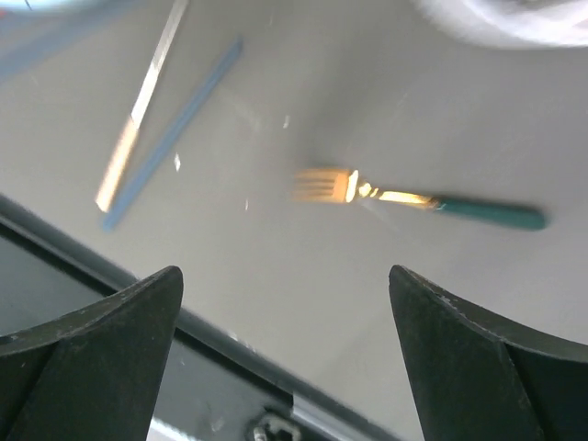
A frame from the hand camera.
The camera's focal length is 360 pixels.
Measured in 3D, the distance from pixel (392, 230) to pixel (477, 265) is 7.7 centimetres.
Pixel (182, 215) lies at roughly 29.7 centimetres from the camera.
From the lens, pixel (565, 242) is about 27.6 centimetres away.
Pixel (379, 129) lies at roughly 25.4 centimetres from the camera.
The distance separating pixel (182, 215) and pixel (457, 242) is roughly 22.3 centimetres.
